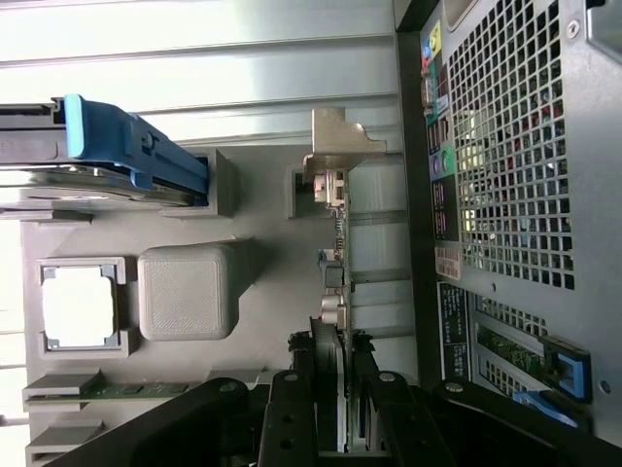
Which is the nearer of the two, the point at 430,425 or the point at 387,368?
the point at 430,425

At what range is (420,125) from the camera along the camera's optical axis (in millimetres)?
239

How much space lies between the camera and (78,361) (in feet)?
0.817

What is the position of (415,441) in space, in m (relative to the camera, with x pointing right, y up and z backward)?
(0.021, -0.041, -0.077)

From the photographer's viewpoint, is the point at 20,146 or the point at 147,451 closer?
the point at 147,451

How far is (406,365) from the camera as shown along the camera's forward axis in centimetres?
26.1

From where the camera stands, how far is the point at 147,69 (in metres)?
0.255

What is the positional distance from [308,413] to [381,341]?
0.602 ft

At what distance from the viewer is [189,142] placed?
0.257 meters

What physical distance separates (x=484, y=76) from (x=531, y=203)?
63 millimetres

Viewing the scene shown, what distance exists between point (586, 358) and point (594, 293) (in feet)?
0.068

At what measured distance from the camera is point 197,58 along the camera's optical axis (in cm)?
25.5

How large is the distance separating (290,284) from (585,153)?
181 mm

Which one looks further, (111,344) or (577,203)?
(111,344)

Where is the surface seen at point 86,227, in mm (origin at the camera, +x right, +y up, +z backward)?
(-147, 7, -251)

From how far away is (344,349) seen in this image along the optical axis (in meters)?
0.144

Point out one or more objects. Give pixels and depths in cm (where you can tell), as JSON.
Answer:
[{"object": "slim black silver-bracketed gpu", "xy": [333, 291]}, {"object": "grey plastic tray", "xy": [263, 252], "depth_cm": 25.3}]

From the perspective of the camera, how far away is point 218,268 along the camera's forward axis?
0.115m
